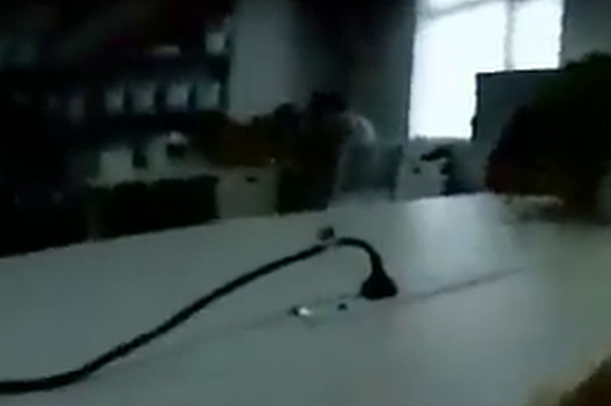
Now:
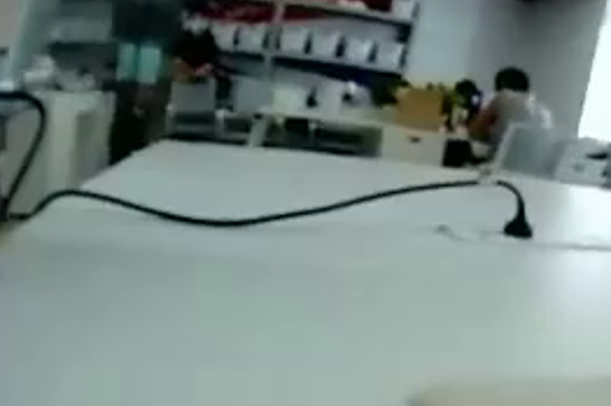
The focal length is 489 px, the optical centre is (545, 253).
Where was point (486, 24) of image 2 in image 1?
[299, 43]
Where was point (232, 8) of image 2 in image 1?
[50, 78]
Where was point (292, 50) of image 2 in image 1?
[114, 109]
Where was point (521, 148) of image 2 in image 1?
[355, 167]
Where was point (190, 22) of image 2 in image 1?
[13, 102]
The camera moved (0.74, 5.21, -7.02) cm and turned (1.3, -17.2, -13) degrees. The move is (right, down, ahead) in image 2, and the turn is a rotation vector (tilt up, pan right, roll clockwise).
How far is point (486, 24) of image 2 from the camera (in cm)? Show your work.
Match in image 1: (299, 43)
Lens distortion: too large to triangulate
Depth by eye: about 490.6 cm
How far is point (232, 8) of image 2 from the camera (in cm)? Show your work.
Match in image 1: (50, 78)
Lens distortion: too large to triangulate
Depth by eye: about 352.1 cm
